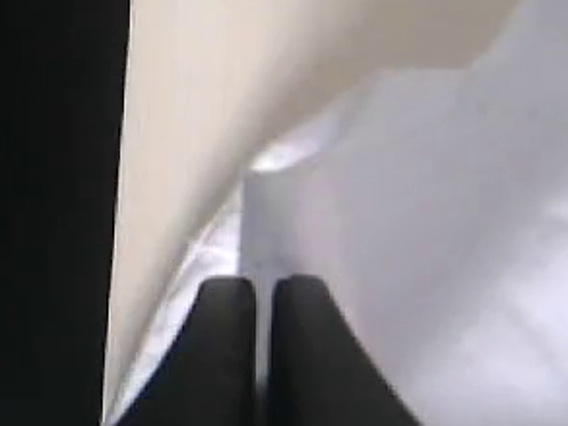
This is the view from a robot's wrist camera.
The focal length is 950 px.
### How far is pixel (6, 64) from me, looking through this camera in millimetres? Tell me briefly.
Roughly 507mm.

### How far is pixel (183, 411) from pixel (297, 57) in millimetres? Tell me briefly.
I'd say 210mm.

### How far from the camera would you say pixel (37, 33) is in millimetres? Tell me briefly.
Maybe 521mm.

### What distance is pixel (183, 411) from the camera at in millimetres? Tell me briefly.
The camera is 87mm from pixel (183, 411).

